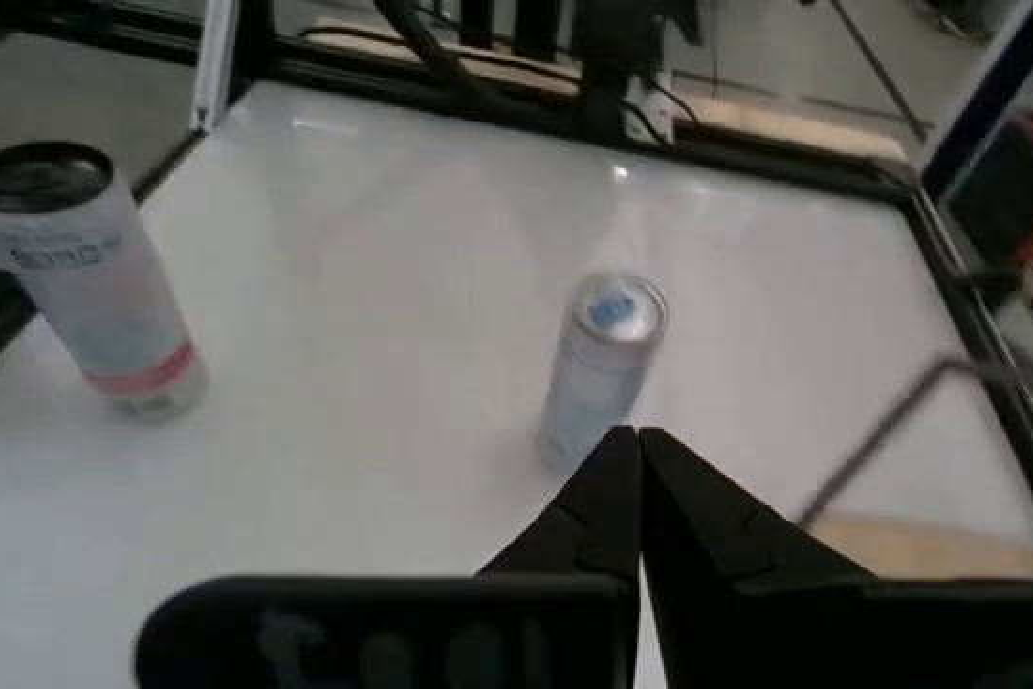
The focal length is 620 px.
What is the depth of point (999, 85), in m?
2.02
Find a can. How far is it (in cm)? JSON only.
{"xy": [56, 209], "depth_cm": 26.8}
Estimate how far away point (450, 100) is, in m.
0.66
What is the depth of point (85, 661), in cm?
28.8
